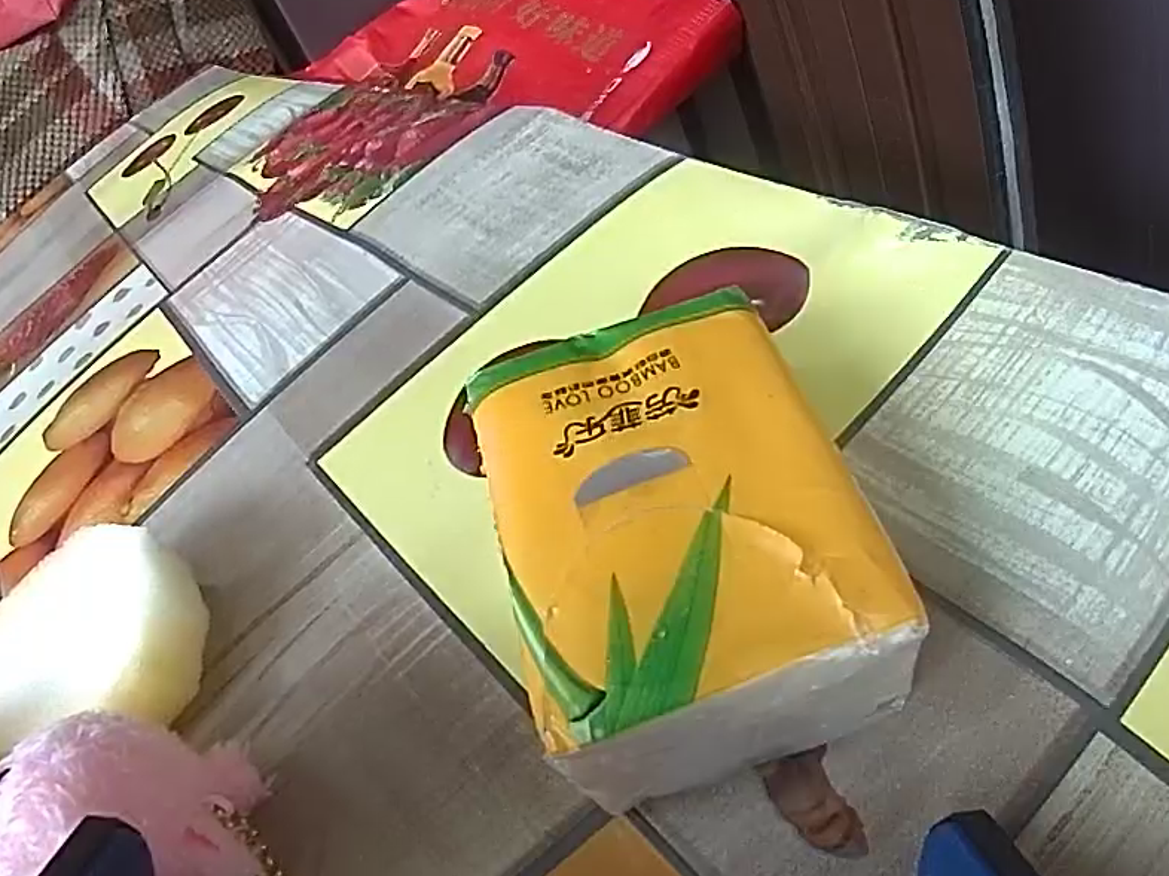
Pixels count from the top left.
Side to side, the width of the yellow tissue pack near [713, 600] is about 4.8 cm.
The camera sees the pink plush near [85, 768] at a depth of 12.3 cm.
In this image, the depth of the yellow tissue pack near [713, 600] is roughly 11.1 cm.
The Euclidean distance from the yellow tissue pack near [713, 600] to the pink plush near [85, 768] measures 9.4 cm.
